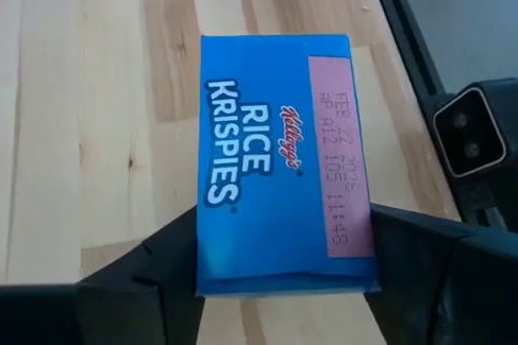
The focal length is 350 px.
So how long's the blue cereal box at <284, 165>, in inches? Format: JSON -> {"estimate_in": 2.8}
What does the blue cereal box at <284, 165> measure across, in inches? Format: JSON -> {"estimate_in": 1.7}
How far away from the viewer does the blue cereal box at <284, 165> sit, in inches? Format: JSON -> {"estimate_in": 3.4}
